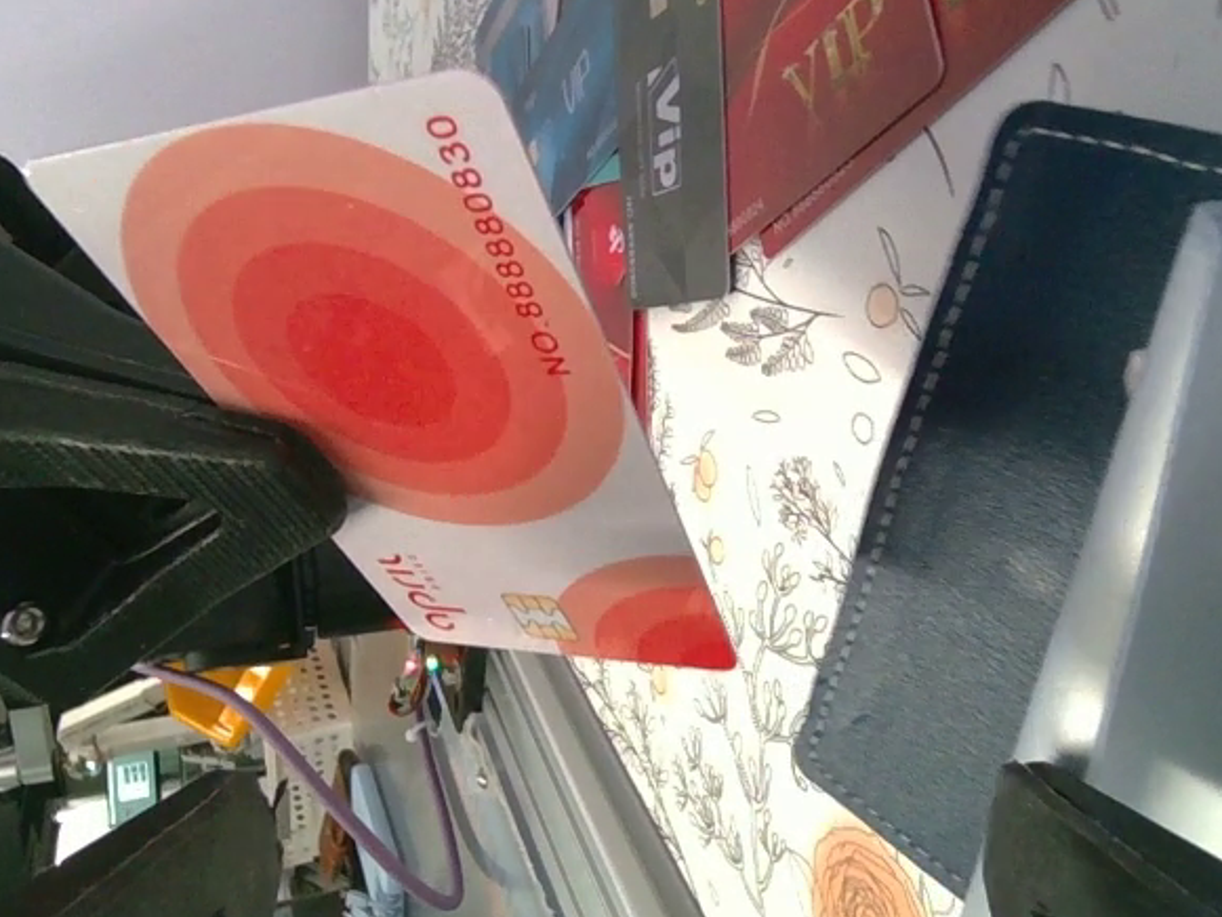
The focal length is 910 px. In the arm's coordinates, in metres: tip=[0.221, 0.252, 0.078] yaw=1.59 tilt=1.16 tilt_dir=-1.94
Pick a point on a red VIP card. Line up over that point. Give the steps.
Red VIP card: pixel (831, 43)
Where the gripper would land: (1127, 711)
Offset right in the picture ≈ -0.059 m
Offset up in the picture ≈ 0.110 m
Picture right, in the arm's axes = (cos(yaw), sin(yaw)) = (cos(1.59), sin(1.59)) = (-0.019, 1.000)
Picture up, in the arm's axes = (-sin(yaw), cos(yaw)) = (-1.000, -0.019)
Move = offset right × picture right + offset up × picture up = -0.059 × (-0.019, 1.000) + 0.110 × (-1.000, -0.019) = (-0.109, -0.061) m
Goal = tip + move = (0.221, 0.252) + (-0.109, -0.061) = (0.112, 0.191) m
Length of the move = √((-0.109)² + (-0.061)²) = 0.125 m
Already lined up (within 0.02 m)? 0.125 ≥ 0.02, so no
